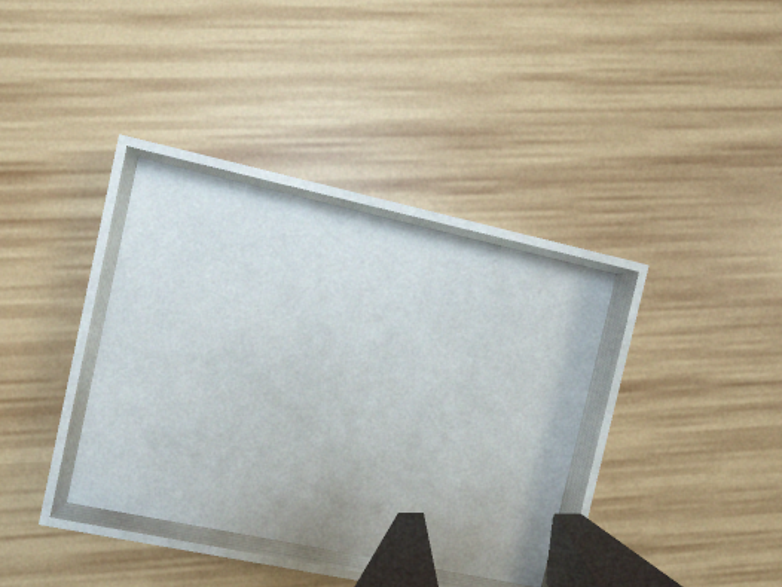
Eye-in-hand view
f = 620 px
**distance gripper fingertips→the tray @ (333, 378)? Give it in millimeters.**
It's 108 mm.

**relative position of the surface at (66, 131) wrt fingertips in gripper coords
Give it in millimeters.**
Estimate: 127 mm left, 81 mm up and 117 mm forward.

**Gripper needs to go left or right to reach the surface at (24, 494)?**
left

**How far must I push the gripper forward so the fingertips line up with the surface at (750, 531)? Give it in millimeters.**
106 mm or so.

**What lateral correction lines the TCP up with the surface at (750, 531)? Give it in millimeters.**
Looks like 131 mm right.

